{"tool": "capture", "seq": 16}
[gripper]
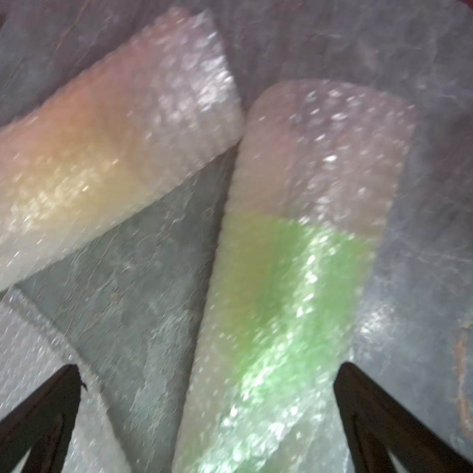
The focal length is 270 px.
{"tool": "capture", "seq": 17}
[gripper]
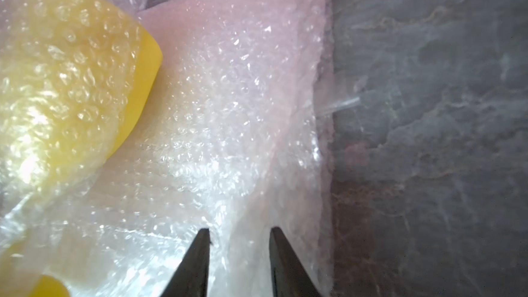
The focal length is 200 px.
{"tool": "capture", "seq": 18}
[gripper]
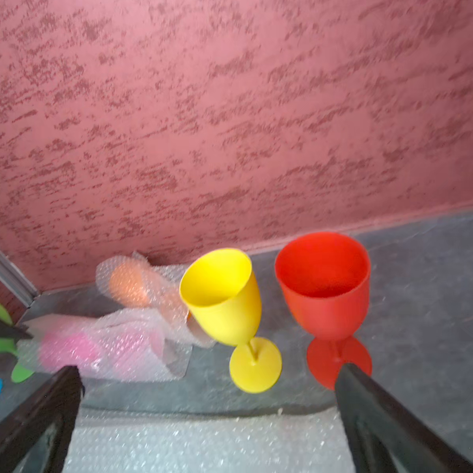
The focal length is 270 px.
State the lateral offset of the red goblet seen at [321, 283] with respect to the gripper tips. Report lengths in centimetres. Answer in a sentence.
I need to move sideways to line up with the red goblet seen at [321, 283], and the move is 13.4 centimeters right.
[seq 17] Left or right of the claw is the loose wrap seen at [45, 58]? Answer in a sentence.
To reach the loose wrap seen at [45, 58], the hand has to go left.
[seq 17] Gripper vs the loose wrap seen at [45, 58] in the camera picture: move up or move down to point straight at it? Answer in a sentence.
Per the wrist feed, pointing the jaws at the loose wrap seen at [45, 58] needs a move up.
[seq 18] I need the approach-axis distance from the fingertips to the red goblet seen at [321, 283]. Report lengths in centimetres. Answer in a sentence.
The along-axis distance from the fingertips to the red goblet seen at [321, 283] works out to 18.6 centimeters.
